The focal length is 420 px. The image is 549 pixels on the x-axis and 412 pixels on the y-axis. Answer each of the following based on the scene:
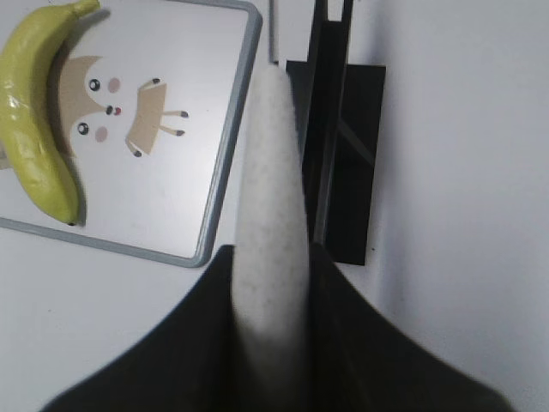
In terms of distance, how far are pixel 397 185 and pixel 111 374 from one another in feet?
0.916

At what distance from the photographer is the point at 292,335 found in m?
0.090

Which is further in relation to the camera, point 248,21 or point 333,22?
point 248,21

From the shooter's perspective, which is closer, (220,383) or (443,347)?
(220,383)

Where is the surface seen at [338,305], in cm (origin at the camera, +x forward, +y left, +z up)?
(8.5, -1.2, -2.3)

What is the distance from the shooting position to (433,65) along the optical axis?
32.1cm

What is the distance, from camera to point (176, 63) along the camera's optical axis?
1.126ft

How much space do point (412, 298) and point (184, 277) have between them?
0.566 feet

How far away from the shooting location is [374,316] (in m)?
0.082

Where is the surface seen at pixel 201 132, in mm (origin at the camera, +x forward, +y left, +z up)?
(334, 60, 46)

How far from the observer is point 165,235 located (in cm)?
33.0

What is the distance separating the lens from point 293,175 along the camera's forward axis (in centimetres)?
10.6

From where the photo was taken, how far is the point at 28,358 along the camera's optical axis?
342 mm

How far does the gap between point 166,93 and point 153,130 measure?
32 mm

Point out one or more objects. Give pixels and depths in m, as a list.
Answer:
- board [214,189]: 0.329 m
- black stand [343,154]: 0.267 m

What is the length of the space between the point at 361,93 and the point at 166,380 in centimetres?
29.3

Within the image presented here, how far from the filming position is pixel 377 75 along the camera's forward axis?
32.3 cm

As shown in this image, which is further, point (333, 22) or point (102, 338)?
point (102, 338)
